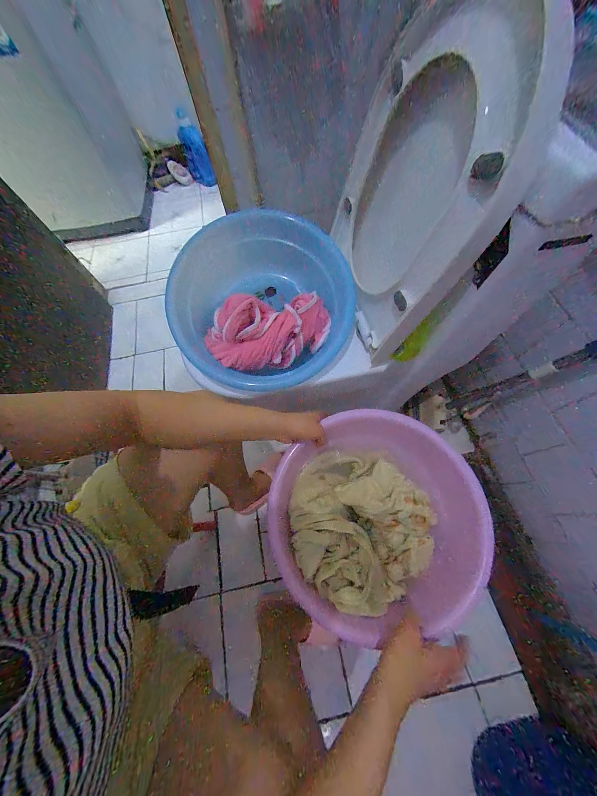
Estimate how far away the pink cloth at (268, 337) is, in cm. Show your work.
Edge pixels: (206, 333), (329, 332)
Physical span ≈ 25.6 cm
Span in the image = √((329 - 206)² + (333 - 332)²) = 123 px
Focal length ≈ 250 px
Distance = focal length × physical span / span in the image = 250 × 25.6 / 123 = 52.0 cm
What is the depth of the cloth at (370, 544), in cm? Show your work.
Edge pixels: (360, 455), (360, 617)
Physical span ≈ 27.6 cm
Span in the image = 617 - 455 = 162 px
Distance = focal length × physical span / span in the image = 250 × 27.6 / 162 = 42.6 cm
